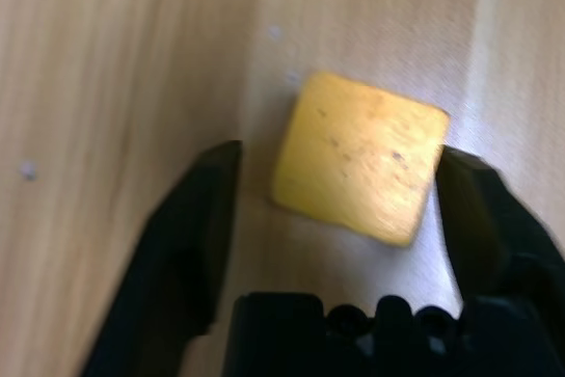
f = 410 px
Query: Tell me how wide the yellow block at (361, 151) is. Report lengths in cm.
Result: Close to 3.4cm.
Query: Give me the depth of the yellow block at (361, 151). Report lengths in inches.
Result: About 3.7in from the camera.
